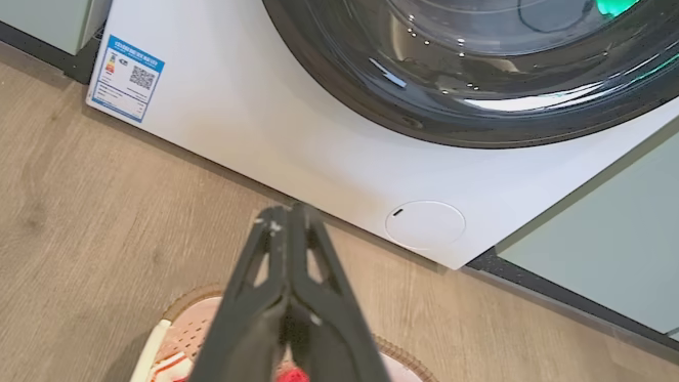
[request] What's the camera depth reading for point (167, 49)?
[reply] 21.6 inches
[request] From this vantage point, how far off is point (12, 20)?
[reply] 21.6 inches
[request] Depth of point (416, 103) from the viewer?
[reply] 21.3 inches
[request] How far is point (200, 93) from where the picture was taken?
[reply] 23.4 inches
[request] How far would I have to move to get from point (406, 65) to point (200, 93) in a straight line?
[reply] 9.8 inches
[request] I need the actual distance from point (400, 327) to point (12, 20), not the on-screen one.
[reply] 25.3 inches
